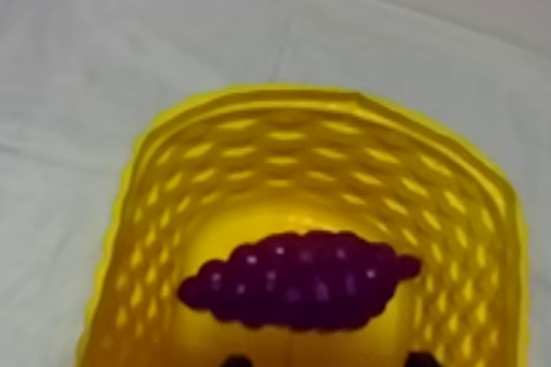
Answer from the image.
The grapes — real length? 11.2 cm
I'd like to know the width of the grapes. 4.8 cm
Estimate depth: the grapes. 27.2 cm
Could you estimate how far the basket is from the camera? 25.5 cm
